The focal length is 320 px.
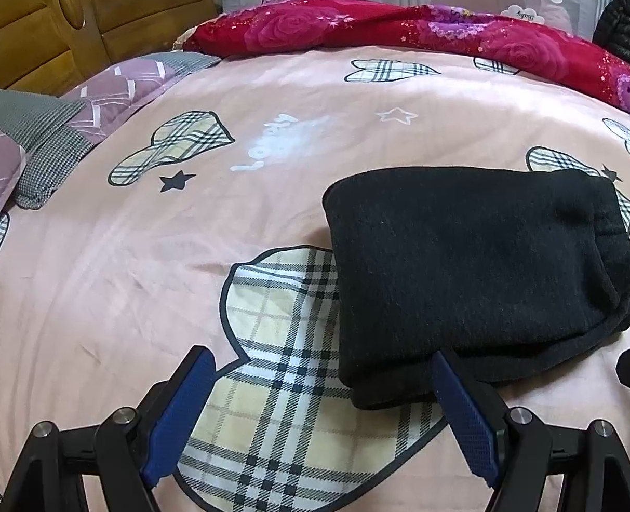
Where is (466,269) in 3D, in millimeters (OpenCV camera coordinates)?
(81, 7, 159)

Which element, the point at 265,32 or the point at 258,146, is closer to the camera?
the point at 258,146

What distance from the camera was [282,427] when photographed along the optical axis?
0.162 metres

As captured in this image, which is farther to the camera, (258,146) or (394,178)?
(258,146)

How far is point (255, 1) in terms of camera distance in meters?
1.285

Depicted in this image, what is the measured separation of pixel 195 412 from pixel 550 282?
188 mm

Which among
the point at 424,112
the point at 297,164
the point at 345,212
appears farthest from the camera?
the point at 424,112

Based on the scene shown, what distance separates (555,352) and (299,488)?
15.9 centimetres

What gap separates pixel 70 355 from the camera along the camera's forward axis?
0.638 ft

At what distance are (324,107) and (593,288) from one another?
1.394 feet

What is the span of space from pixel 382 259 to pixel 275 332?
0.295 ft

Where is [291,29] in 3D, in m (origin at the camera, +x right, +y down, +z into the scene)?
(-0.066, -0.595, 0.691)

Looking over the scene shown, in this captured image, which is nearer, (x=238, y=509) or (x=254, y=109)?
(x=238, y=509)

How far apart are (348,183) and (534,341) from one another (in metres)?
0.156

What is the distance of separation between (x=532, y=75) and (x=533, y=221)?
76.7cm

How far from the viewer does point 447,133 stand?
15.12 inches

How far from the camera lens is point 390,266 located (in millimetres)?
163

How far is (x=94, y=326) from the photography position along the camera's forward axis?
21.4cm

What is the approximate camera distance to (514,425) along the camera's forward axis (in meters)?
0.063

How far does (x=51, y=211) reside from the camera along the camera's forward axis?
1.129 feet

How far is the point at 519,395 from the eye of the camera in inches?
6.21

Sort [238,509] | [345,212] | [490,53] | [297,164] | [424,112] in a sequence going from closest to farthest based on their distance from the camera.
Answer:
[238,509] < [345,212] < [297,164] < [424,112] < [490,53]

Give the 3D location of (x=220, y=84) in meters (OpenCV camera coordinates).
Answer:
(-0.196, -0.356, 0.580)
